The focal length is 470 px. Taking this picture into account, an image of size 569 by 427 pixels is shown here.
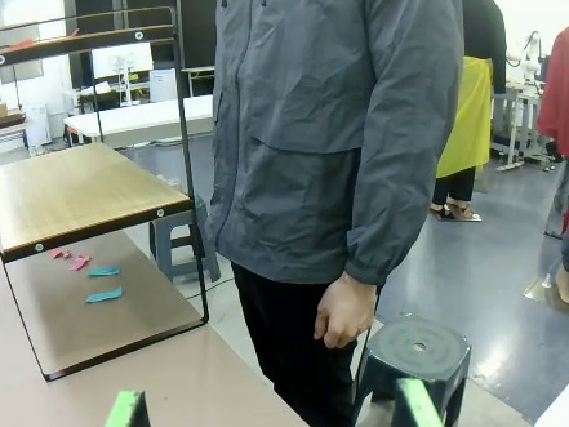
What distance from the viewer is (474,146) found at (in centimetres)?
257.2

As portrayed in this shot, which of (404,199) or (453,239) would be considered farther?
(453,239)

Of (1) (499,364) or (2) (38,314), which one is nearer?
(2) (38,314)

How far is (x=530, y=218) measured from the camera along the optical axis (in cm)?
311.4

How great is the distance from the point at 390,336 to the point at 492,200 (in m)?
2.576

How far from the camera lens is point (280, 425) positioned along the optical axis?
401 mm

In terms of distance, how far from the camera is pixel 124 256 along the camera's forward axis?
2.394 ft

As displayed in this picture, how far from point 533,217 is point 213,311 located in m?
2.462

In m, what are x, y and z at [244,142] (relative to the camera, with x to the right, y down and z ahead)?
(-0.057, -0.104, 0.673)

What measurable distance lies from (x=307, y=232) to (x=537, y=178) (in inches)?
164.22

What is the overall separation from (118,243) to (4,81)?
630.9cm

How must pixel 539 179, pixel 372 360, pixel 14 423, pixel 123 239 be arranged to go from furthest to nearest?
pixel 539 179 → pixel 372 360 → pixel 123 239 → pixel 14 423

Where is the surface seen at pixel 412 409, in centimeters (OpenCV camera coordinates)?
(3.5, 5.2, 11.5)

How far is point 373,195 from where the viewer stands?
0.544 metres

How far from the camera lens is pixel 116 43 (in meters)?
0.393

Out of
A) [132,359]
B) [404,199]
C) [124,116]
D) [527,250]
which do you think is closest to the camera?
[132,359]

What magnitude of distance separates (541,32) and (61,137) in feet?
21.607

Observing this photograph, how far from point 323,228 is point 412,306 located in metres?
1.618

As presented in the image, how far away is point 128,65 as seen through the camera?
17.683ft

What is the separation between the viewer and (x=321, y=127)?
59.0 cm

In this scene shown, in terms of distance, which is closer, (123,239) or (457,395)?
(123,239)

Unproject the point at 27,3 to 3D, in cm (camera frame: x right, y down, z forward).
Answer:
(-360.2, -315.5, 553.0)

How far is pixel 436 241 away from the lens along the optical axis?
9.015ft
